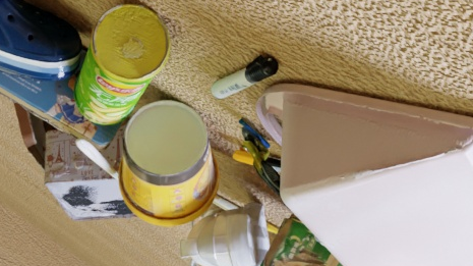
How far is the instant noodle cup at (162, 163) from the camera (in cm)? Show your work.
Opposite edges: (168, 99), (168, 226)
Actual size ≈ 14.2 cm
Size in the image = 226 − 99 = 127 px
Focal length ≈ 930 px
Distance = focal length × actual size ÷ size in the image = 930 × 14.2 ÷ 127 = 104.0 cm
